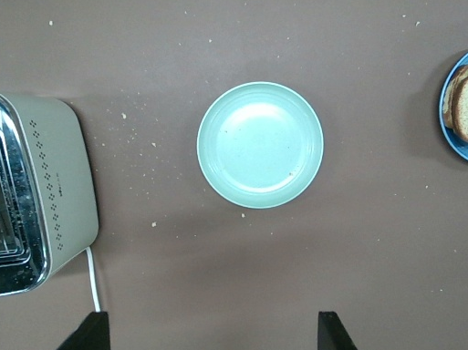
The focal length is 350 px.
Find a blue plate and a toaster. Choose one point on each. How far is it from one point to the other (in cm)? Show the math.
Blue plate: at (259, 135), depth: about 56.8 cm
Toaster: at (20, 217), depth: about 40.8 cm
Gap in the image plane: about 31.1 cm
Depth gap = 56.8 - 40.8 = 16.0 cm
Total distance = sqrt(gap in the image plane^2 + depth gap^2) = sqrt(31.1^2 + 16.0^2) = 35.0 cm
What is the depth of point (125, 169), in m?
0.581
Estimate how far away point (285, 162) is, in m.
0.575
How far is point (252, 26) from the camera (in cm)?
54.5
